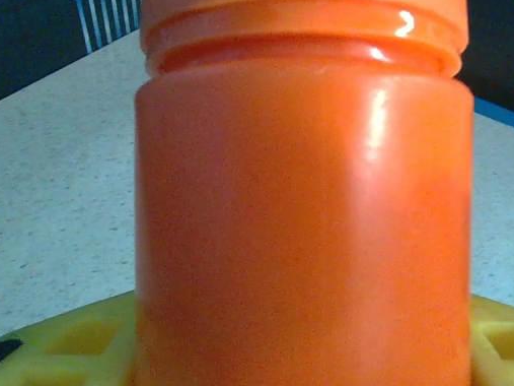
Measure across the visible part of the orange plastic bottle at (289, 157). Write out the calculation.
Actual span ≈ 4.9 cm
Edges: (136, 157), (470, 159)
Apparent span = √((470 - 136)² + (159 - 157)²) = 334 px
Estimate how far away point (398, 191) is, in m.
0.050
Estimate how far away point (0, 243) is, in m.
0.321
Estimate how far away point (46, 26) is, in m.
0.454
